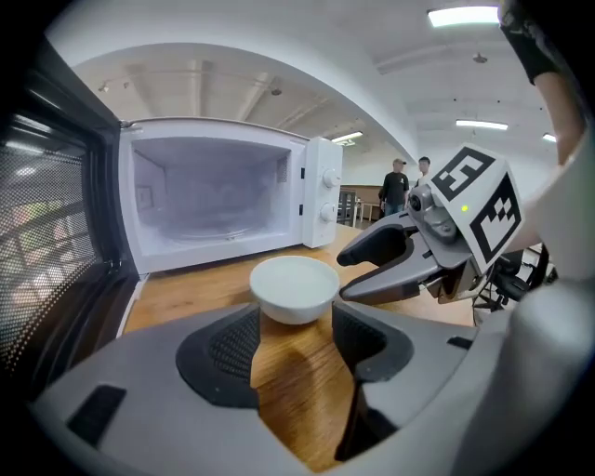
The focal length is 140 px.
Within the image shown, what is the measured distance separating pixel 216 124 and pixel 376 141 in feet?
17.771

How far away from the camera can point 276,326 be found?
13.1cm

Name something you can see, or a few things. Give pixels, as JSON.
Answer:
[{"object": "bowl", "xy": [293, 287]}]

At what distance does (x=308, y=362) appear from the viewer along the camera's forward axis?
3.79 inches

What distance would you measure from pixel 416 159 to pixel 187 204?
4766 millimetres

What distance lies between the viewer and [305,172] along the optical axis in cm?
28.6

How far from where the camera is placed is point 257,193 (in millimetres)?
420

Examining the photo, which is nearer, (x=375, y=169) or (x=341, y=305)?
(x=341, y=305)

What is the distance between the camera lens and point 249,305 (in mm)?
83

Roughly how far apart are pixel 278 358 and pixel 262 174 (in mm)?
407

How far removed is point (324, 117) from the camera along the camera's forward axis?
3.162 meters

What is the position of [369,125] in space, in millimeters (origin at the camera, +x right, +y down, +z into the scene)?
(1178, -1786, 1726)

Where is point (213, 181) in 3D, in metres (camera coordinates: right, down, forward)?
(-0.269, -0.181, 0.403)

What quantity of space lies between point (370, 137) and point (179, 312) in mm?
5392

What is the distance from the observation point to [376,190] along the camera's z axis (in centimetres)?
431.1

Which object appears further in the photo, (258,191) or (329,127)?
(329,127)

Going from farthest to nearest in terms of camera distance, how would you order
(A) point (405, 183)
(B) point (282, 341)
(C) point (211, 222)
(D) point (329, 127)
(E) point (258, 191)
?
(D) point (329, 127) → (A) point (405, 183) → (E) point (258, 191) → (C) point (211, 222) → (B) point (282, 341)

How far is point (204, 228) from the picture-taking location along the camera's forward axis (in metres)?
0.292
